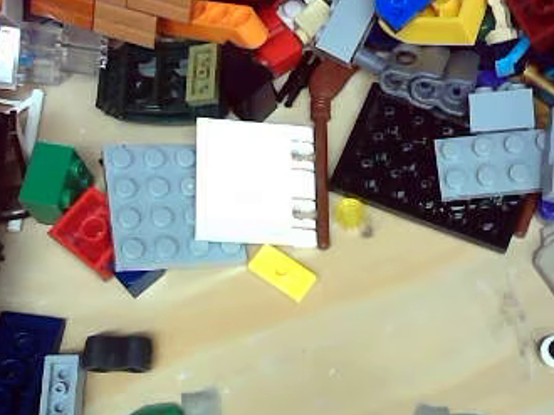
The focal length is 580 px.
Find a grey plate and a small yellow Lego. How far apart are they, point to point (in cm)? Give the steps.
Grey plate: pixel (156, 202), depth ~ 19.0 cm
Small yellow Lego: pixel (282, 273), depth ~ 19.4 cm
Difference in the image plane ~ 4.7 cm
Depth difference = 19.4 - 19.0 = 0.4 cm
Total distance = sqrt(difference in the image plane**2 + depth difference**2) = sqrt(4.7**2 + 0.4**2) = 4.7 cm
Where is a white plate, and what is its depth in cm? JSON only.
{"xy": [254, 185], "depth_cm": 19.2}
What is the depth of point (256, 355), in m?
0.194
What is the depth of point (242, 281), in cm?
19.7
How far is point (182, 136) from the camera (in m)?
0.204
